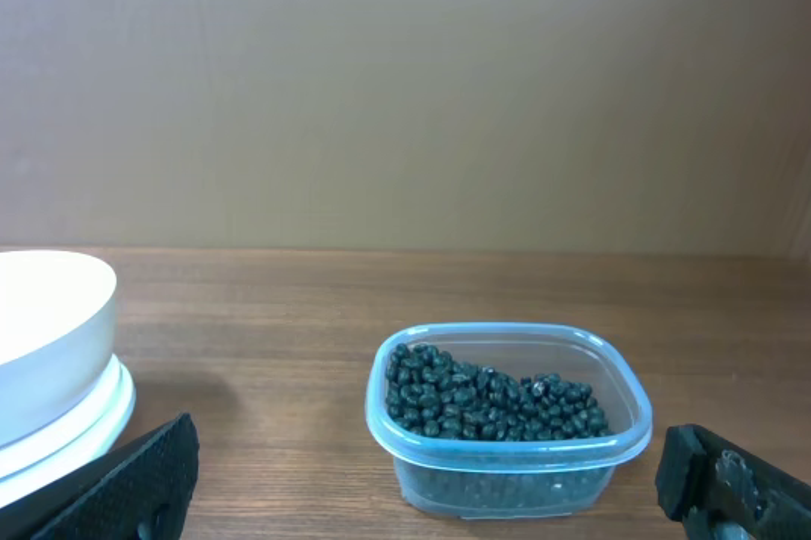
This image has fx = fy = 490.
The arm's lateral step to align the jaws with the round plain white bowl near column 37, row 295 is 29.5 centimetres to the left.
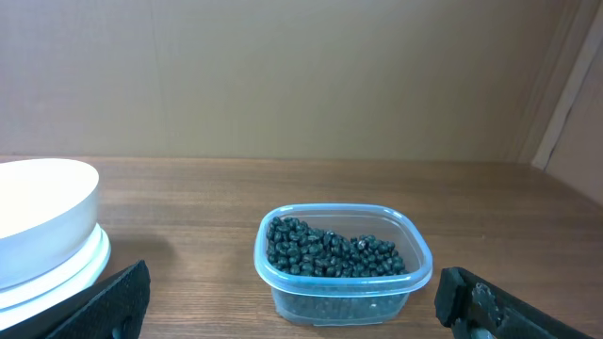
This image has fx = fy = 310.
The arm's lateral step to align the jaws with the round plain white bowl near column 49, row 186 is 29.5 centimetres to the left.
